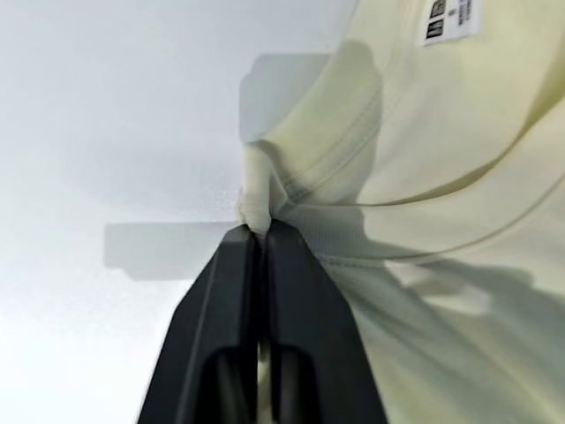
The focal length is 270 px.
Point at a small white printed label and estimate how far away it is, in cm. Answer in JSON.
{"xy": [448, 19], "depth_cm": 9.2}
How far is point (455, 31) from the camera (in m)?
0.092
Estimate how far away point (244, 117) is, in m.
0.103
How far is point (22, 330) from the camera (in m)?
0.100
